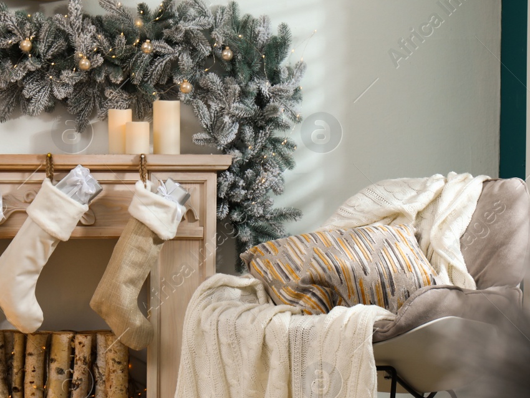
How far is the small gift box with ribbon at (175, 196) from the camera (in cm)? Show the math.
Endpoints: (159, 180), (185, 212)
Actual size ≈ 13.1 cm
Size in pixels = √((185 - 159)² + (212 - 180)²) = 41 px
Focal length ≈ 750 px
Distance = focal length × actual size / size in pixels = 750 × 13.1 / 41 = 239.6 cm
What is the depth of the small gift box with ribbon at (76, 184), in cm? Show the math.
Endpoints: (68, 173), (93, 198)
Actual size ≈ 11.4 cm
Size in pixels = √((93 - 68)² + (198 - 173)²) = 35 px
Distance = focal length × actual size / size in pixels = 750 × 11.4 / 35 = 244.3 cm
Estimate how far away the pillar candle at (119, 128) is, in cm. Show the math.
Endpoints: (119, 109), (119, 154)
Actual size ≈ 15.8 cm
Size in pixels = 154 - 109 = 45 px
Distance = focal length × actual size / size in pixels = 750 × 15.8 / 45 = 263.3 cm
